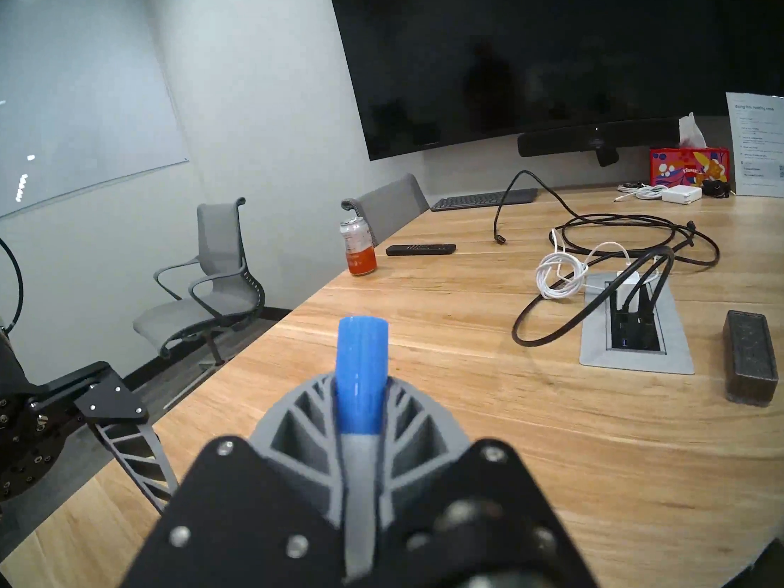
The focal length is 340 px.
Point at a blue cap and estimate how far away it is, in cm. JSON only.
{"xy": [360, 373], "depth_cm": 9.9}
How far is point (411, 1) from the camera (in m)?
0.96
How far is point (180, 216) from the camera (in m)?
2.06
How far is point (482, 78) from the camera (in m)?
0.97
